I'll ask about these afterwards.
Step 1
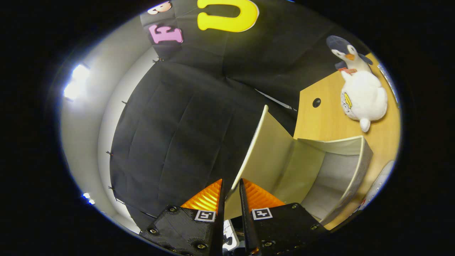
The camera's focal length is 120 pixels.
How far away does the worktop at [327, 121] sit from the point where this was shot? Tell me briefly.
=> About 412 mm.
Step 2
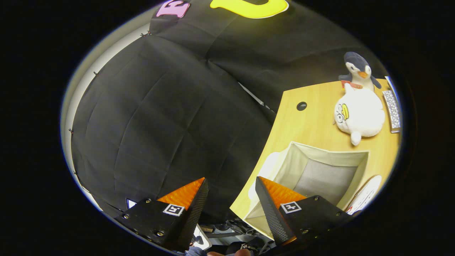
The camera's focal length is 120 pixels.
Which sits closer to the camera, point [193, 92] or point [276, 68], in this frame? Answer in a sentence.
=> Point [276, 68] is closer.
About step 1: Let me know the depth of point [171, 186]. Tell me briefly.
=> About 800 mm from the camera.
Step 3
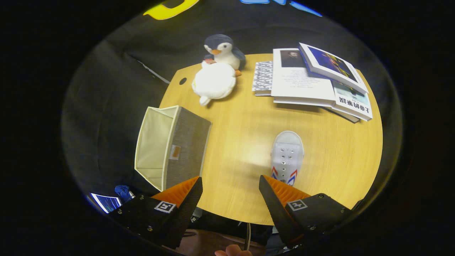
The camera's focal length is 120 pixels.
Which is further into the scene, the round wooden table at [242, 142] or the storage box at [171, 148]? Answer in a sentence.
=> The more distant is the round wooden table.
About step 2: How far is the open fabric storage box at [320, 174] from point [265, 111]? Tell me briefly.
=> 765 mm or so.
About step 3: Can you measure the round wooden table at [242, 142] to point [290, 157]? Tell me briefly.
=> Straight line: 154 mm.
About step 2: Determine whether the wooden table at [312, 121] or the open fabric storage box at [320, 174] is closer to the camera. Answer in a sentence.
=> The open fabric storage box is the nearer one.
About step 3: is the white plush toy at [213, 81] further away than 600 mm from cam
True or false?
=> false
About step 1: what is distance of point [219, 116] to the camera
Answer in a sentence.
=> I'd estimate 928 mm.
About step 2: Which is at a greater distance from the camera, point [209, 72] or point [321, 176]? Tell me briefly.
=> Point [209, 72], I'd say.
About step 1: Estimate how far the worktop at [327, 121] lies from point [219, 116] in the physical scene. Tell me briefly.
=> Just about 756 mm.
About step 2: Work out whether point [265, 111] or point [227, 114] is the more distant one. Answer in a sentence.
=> That's point [265, 111].
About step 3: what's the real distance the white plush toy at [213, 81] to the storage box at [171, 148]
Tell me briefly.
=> Straight line: 257 mm.
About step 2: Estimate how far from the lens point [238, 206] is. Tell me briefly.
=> 513 mm or so.
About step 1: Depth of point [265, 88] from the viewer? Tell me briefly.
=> Roughly 862 mm from the viewpoint.
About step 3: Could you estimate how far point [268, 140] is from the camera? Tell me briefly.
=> Close to 322 mm.
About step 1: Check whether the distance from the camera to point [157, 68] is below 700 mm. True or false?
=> false
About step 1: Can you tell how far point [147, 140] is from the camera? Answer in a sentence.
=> I'd estimate 824 mm.
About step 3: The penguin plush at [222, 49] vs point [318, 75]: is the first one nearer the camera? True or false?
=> false
